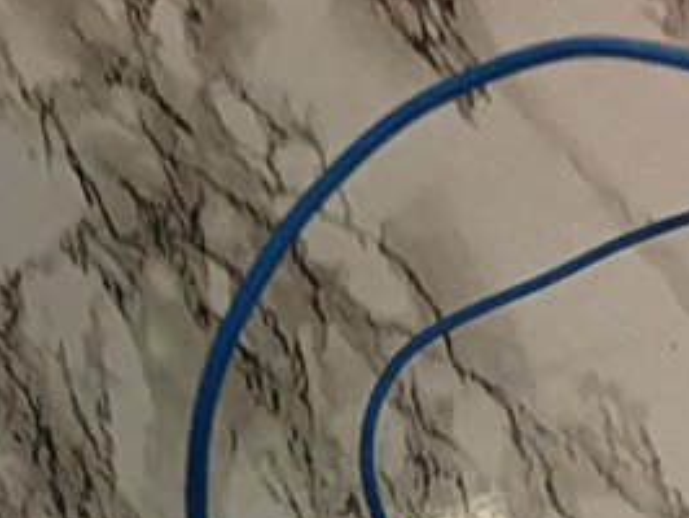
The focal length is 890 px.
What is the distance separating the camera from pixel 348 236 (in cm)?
21.4

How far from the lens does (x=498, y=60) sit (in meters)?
0.244

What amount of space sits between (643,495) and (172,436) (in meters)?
0.113

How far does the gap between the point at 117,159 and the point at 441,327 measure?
0.087m

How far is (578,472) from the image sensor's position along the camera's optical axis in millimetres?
202

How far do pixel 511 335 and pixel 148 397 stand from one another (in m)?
0.087

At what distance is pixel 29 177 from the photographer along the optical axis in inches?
8.12

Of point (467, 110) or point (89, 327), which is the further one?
point (467, 110)

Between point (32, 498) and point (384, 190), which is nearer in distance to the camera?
point (32, 498)

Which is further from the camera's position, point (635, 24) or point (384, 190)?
point (635, 24)

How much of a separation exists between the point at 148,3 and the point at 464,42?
0.285 feet

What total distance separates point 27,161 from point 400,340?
0.325ft

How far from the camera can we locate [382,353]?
0.204 meters

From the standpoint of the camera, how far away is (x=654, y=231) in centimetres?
23.3

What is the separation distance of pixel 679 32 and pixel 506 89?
0.071 metres

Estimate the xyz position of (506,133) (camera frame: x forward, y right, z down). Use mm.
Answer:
(236, 43, -34)

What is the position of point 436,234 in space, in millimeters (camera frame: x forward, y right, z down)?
(219, 23, -6)

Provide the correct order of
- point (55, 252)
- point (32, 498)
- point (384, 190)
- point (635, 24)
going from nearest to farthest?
1. point (32, 498)
2. point (55, 252)
3. point (384, 190)
4. point (635, 24)

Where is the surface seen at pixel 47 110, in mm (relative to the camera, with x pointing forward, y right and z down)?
(215, -73, -39)

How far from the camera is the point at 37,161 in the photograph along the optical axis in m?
0.208

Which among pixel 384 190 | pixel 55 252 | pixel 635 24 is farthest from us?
pixel 635 24

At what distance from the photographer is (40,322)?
0.192 m

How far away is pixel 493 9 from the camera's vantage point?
0.253 metres
